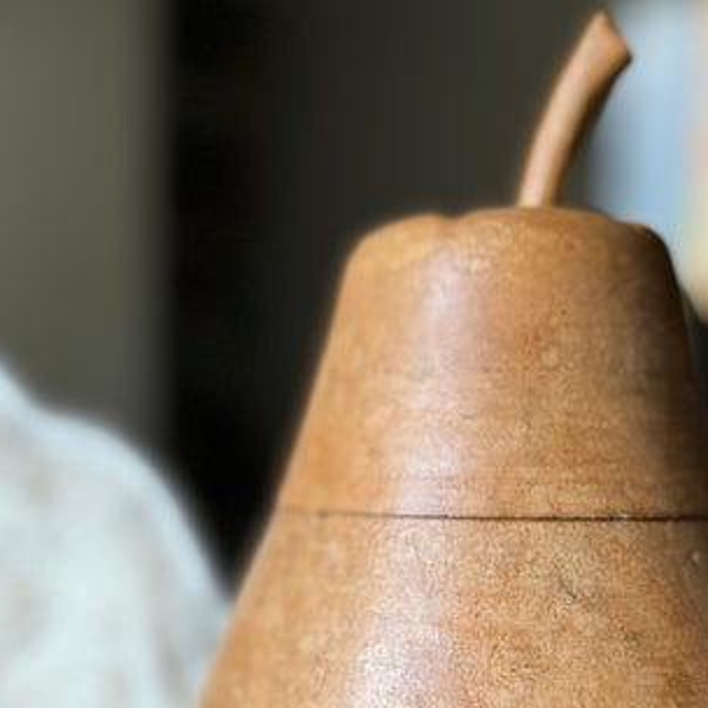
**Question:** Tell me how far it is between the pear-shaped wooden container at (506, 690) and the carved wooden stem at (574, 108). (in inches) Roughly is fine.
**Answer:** 4 in

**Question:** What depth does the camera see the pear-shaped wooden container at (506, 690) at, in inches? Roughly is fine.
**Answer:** 12 in

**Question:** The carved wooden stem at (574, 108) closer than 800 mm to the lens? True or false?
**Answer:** True

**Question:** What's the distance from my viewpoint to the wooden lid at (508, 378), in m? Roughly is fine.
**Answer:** 0.32 m

